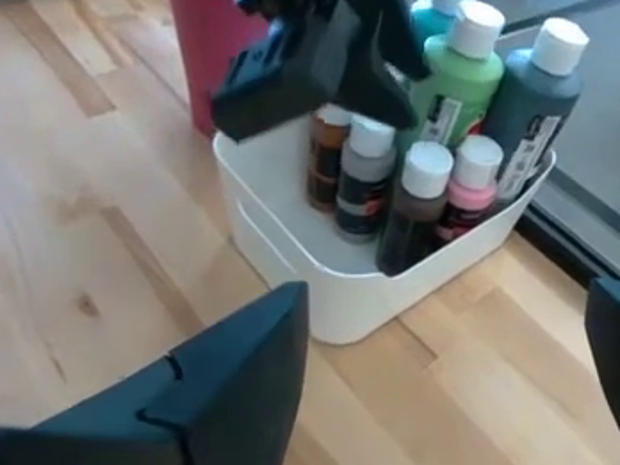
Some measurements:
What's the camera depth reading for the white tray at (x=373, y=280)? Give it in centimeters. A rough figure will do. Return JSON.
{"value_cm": 30}
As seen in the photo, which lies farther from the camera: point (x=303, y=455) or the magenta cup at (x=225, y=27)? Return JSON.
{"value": "magenta cup at (x=225, y=27)"}
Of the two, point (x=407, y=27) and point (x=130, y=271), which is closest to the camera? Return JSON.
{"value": "point (x=407, y=27)"}
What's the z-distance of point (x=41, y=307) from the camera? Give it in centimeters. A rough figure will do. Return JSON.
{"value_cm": 37}
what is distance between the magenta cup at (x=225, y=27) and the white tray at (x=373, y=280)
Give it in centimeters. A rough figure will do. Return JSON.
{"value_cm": 21}
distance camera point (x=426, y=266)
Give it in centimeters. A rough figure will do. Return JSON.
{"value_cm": 34}
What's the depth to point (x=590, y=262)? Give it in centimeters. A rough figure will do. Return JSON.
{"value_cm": 39}
